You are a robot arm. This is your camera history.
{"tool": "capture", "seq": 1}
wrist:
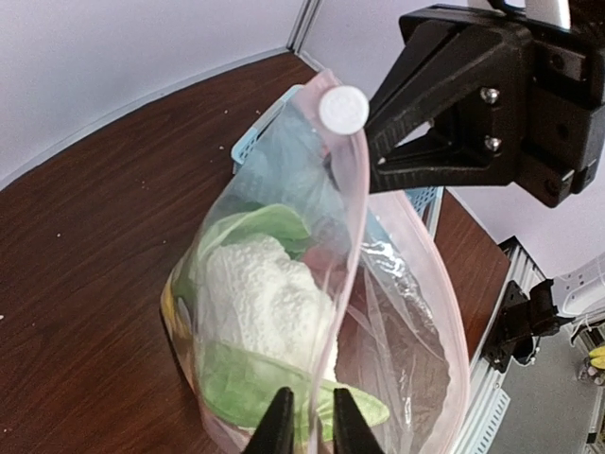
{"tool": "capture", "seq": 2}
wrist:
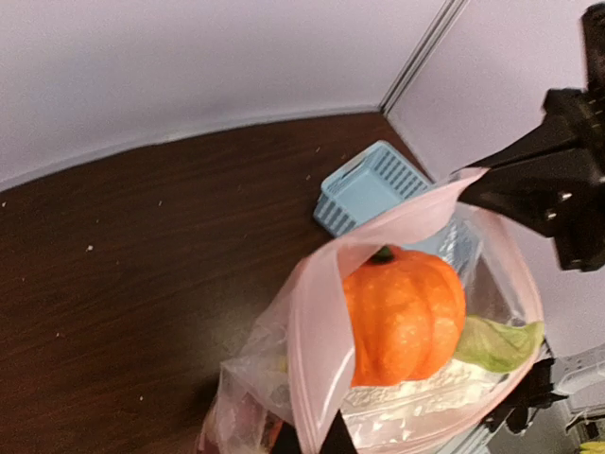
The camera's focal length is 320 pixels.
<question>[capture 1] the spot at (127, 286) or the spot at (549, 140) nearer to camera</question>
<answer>the spot at (549, 140)</answer>
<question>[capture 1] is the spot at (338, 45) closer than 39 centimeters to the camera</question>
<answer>nope</answer>
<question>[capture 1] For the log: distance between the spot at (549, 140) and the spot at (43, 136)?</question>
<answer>58.1 centimeters</answer>
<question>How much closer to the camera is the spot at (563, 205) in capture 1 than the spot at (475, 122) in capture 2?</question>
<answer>12.7 centimeters</answer>
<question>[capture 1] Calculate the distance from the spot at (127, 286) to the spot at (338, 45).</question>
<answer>64.8 centimeters</answer>
